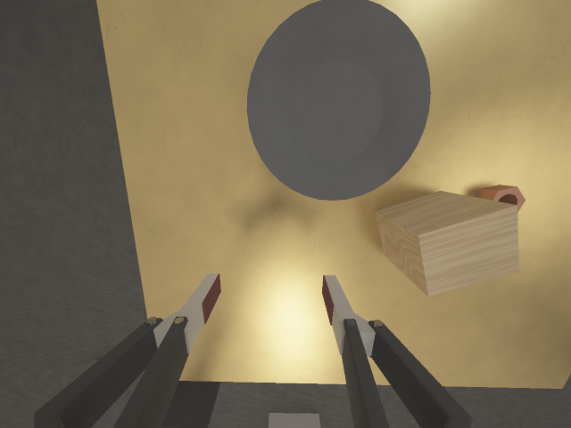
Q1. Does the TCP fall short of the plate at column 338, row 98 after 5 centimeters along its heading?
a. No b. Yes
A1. b.

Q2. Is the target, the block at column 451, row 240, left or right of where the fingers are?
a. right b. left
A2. a.

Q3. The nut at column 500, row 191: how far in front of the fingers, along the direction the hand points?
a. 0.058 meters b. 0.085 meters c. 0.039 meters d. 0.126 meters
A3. a.

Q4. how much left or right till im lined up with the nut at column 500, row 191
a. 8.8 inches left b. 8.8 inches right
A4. b.

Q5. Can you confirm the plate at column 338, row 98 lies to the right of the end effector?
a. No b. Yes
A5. b.

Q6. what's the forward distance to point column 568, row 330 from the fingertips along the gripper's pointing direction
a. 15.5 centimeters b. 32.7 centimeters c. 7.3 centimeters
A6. c.

